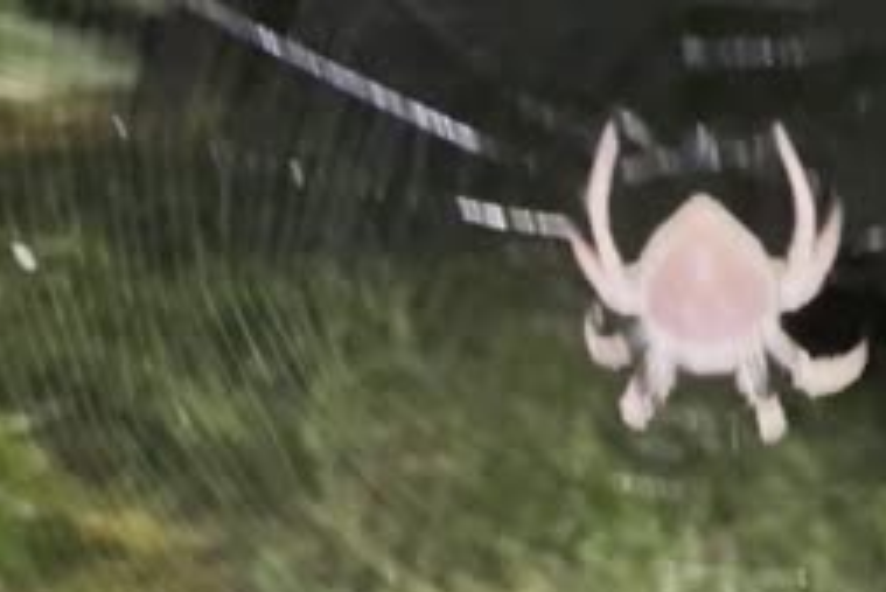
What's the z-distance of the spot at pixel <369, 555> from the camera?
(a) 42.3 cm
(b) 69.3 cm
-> a
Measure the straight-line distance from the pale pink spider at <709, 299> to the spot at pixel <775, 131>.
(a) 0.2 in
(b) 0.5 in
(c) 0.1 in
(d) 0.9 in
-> d
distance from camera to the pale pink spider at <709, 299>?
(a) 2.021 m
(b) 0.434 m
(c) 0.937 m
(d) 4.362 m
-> b
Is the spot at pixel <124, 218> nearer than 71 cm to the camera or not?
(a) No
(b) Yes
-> b
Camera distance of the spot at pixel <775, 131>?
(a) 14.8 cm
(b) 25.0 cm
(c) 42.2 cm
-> c
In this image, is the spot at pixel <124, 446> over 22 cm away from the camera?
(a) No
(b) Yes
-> b
